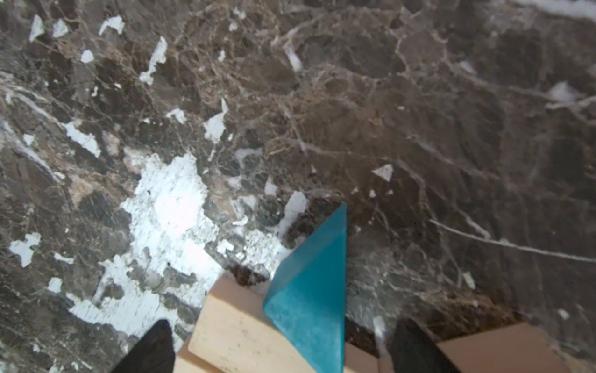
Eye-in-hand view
Q: what is distance between the surface at (137,47) and the surface at (481,86)
No need to be exact.
A: 14 cm
Q: At what distance from the camera does the surface at (46,14) appear? No need to be exact.
A: 13 cm
Q: What is the depth value of the surface at (3,254)? No need to be exact.
A: 17 cm
Q: Depth estimate for the surface at (137,47), please. No need to be exact.
A: 13 cm
Q: What's the depth to the surface at (249,196)? No need to be exact.
A: 14 cm
Q: Need the closer of the surface at (481,86) and the surface at (105,210) to the camera.
A: the surface at (481,86)
Q: depth of the surface at (5,55)
No need to be exact.
A: 14 cm
Q: I need the actual distance from the surface at (46,14) to the surface at (5,55), not the on-screen one. No need to be exact.
A: 3 cm
